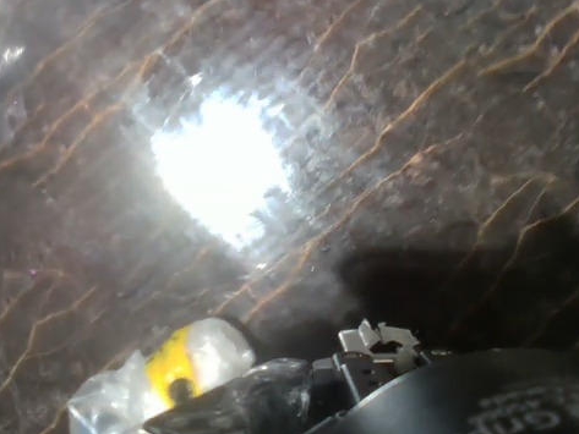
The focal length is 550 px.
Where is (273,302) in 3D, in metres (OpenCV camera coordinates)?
(-0.010, 0.051, 0.332)

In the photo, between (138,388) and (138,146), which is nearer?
(138,388)

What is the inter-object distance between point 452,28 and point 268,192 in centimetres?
14.4

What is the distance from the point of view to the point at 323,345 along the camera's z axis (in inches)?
13.06

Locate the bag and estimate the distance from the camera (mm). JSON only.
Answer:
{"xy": [180, 377], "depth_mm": 271}

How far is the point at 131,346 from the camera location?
0.331 meters

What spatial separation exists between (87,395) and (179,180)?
0.426ft

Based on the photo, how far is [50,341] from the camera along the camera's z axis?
33.1 cm

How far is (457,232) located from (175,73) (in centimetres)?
19.2

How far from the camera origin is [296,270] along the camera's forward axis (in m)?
0.331

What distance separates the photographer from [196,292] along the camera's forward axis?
1.086 feet

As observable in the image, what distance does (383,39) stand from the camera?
329 mm

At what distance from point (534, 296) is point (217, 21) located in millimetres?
248

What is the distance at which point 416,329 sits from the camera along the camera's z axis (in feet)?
1.088

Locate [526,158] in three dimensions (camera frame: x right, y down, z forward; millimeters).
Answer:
(139, -34, 330)

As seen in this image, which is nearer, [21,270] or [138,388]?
[138,388]

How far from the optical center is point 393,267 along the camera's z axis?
1.086ft

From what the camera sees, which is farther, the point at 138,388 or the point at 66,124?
the point at 66,124
